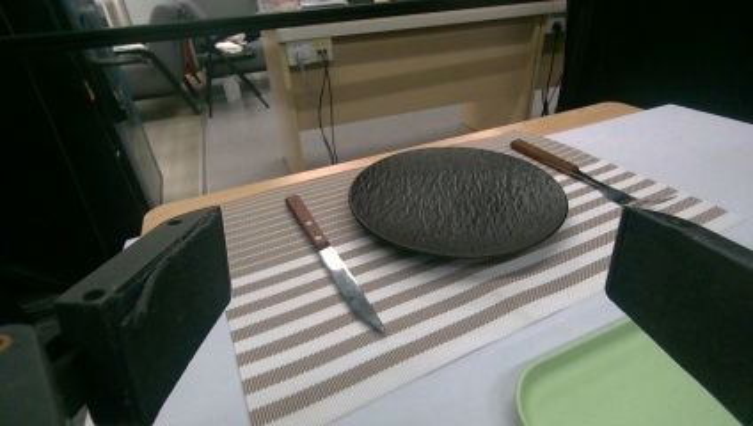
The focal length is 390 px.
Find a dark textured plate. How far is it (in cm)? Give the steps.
Pixel: (457, 201)
Edge pixels: (348, 203), (567, 203)
Span in pixels = 567 − 348 = 219 px
Actual span ≈ 20.2 cm
Distance = focal length × actual span ÷ span in pixels = 390 × 20.2 ÷ 219 = 36.0 cm
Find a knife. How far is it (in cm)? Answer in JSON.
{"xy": [332, 263], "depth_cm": 32.4}
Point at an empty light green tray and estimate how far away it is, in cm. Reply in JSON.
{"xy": [622, 391], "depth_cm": 21.9}
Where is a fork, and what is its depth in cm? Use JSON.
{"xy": [576, 171], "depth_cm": 43.8}
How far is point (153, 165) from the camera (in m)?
1.830
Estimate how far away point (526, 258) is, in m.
0.324
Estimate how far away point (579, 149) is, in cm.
49.7
